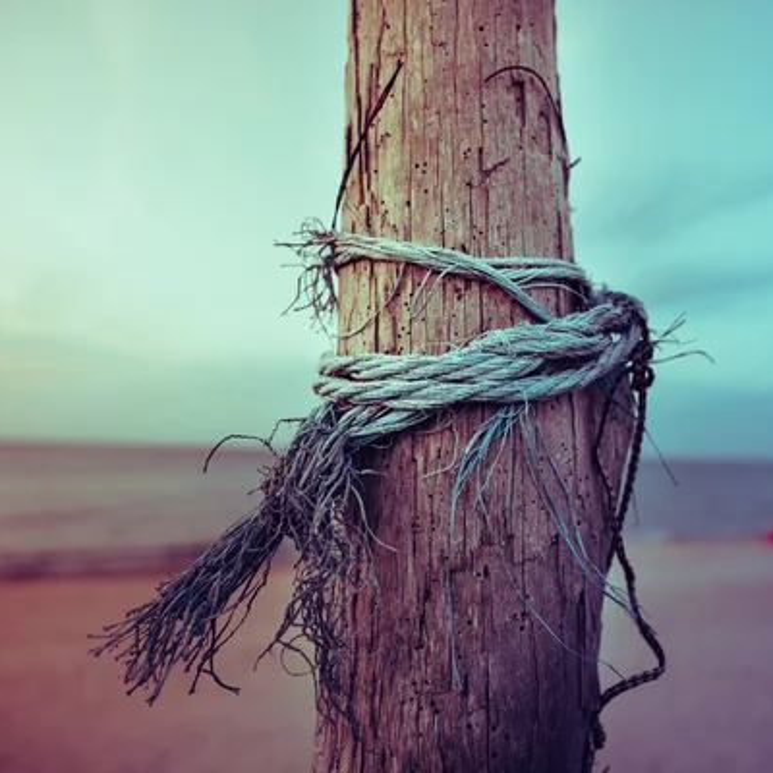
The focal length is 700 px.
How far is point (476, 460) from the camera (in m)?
0.347
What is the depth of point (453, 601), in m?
0.347
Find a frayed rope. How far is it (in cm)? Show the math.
Position in the image: (379, 416)
Opposite edges: (128, 687), (615, 292)
Span in pixels = √((615 - 128)² + (687 - 292)²) = 627 px
Actual span ≈ 32.0 cm
Distance from the camera = focal length × actual span / span in pixels = 700 × 32.0 / 627 = 35.7 cm
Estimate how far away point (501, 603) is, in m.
0.349
